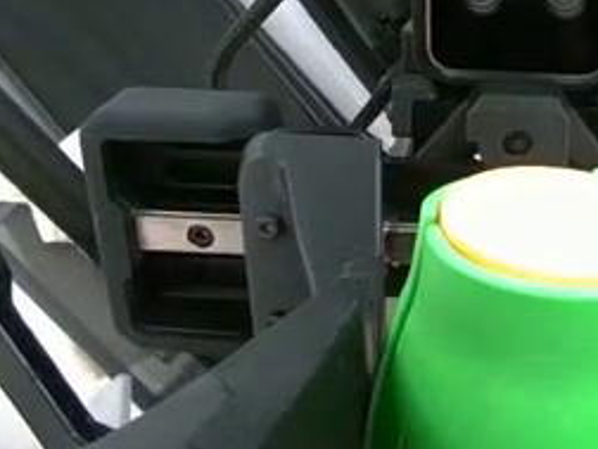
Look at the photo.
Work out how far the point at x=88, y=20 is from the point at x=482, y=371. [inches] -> 128.3 inches.
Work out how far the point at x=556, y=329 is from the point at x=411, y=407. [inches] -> 0.8 inches.
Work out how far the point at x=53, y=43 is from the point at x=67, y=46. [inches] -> 1.9 inches.
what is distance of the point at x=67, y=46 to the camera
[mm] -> 3085 millimetres.
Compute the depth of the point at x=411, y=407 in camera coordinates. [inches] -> 3.6 inches.
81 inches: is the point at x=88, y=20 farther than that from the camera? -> Yes.
